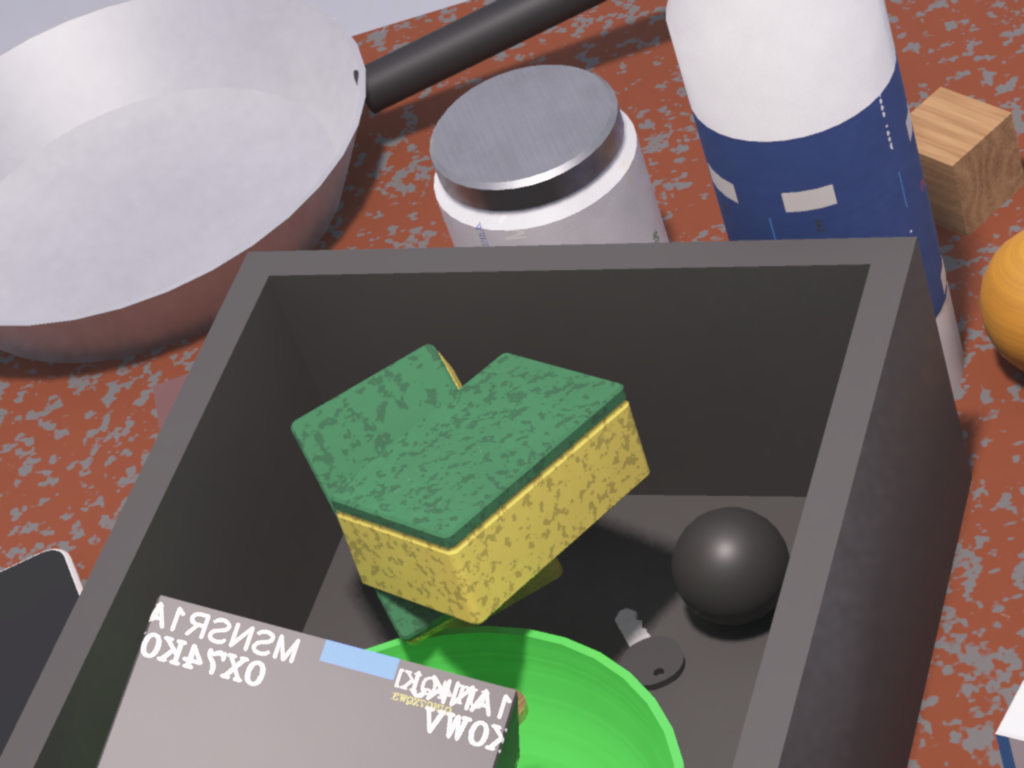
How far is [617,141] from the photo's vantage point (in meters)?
1.151

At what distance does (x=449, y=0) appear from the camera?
2.730m

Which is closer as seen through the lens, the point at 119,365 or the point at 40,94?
the point at 119,365

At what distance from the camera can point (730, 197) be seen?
105.9 cm

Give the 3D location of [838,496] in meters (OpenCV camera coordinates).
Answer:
(0.104, 0.036, 0.930)

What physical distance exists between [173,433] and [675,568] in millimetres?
187

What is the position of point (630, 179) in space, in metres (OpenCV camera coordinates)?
(0.047, -0.081, 1.157)

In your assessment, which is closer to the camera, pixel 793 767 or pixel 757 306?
pixel 793 767

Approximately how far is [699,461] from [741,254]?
0.105 m

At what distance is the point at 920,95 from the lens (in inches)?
49.85

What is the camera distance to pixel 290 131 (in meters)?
1.367

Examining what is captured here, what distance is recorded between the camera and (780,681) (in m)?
0.880

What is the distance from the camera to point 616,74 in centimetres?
133.7

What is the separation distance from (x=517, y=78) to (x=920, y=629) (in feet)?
0.995

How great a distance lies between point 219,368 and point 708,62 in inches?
8.30

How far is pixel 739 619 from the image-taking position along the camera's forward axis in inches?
41.16

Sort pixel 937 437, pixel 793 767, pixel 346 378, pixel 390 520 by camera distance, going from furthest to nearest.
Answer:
1. pixel 346 378
2. pixel 937 437
3. pixel 390 520
4. pixel 793 767
